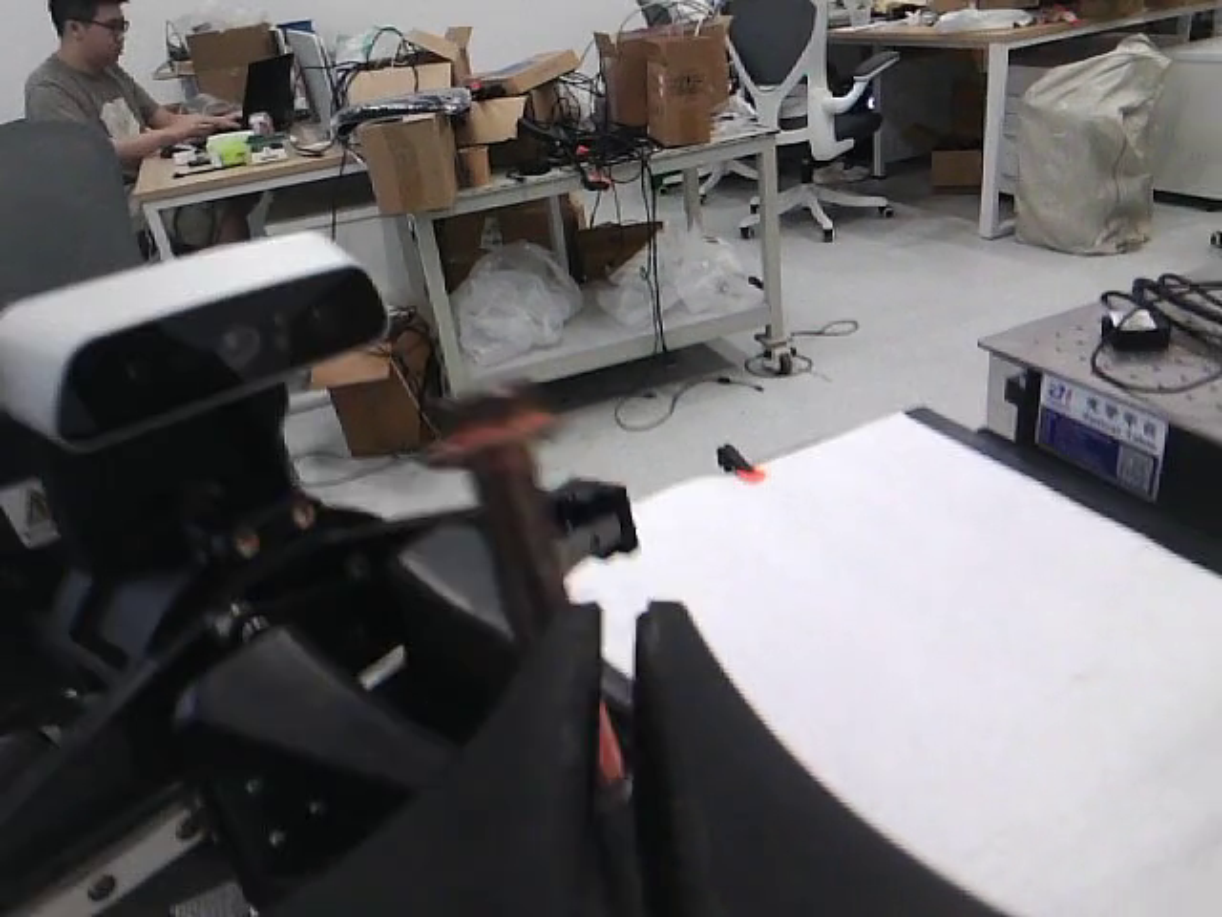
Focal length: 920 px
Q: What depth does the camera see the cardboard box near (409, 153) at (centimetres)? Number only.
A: 226.8
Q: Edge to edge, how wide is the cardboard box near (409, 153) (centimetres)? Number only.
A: 21.5
